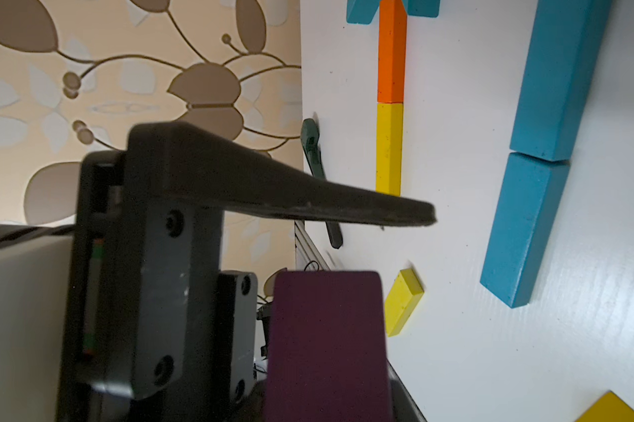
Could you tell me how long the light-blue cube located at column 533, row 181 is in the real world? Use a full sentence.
Based on the photo, the length of the light-blue cube located at column 533, row 181 is estimated at 86 millimetres.
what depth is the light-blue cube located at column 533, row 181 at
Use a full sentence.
The light-blue cube located at column 533, row 181 has a depth from the camera of 188 millimetres.
